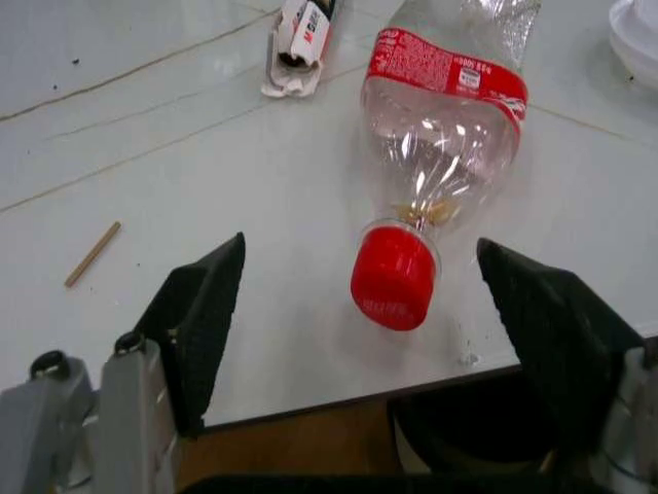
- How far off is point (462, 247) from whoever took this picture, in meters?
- 0.156 m
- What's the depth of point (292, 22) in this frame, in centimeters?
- 23.4 cm
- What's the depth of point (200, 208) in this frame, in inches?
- 7.3 in
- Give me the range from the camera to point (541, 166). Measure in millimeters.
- 177 mm
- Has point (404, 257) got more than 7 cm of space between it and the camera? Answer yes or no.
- yes
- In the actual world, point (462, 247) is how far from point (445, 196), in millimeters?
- 22 mm
